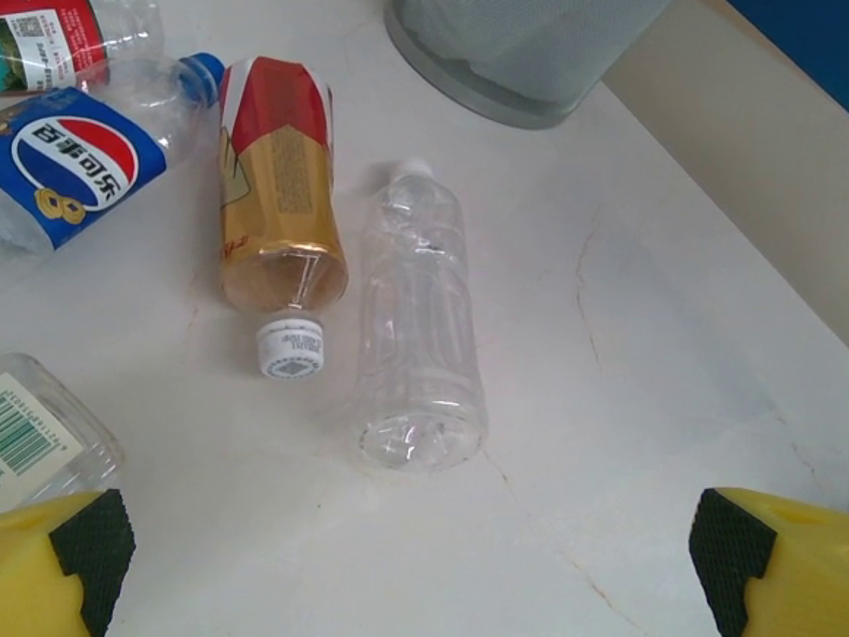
If I poke the left side of the white-labelled bottle at (3, 444), as seen in the image, does it move closer to the amber bottle at (278, 189)?
A) no
B) yes
Answer:
B
If the camera fired its flash, would the white-labelled bottle at (3, 444) catch more of that light than the blue-labelled bottle at (66, 174)?
A) yes
B) no
Answer:
A
If a robot asked for the item further right, in the camera's view, chose wrongly, which did it take, the amber bottle at (278, 189) or the white-labelled bottle at (3, 444)?
A) the amber bottle
B) the white-labelled bottle
Answer:
B
To tow the red-labelled bottle at (38, 22) toward the nearer side edge of the picture, do you pull it right?
A) no
B) yes
Answer:
A
Suppose a toss meant for the unlabelled bottle at (423, 322) hit the blue-labelled bottle at (66, 174) instead. Did it go wide to the right or left of the target, as seen by the camera?
A) left
B) right
Answer:
A
Rotating the image by a half turn, which half holds the blue-labelled bottle at (66, 174), right or left?
A) right
B) left
Answer:
A
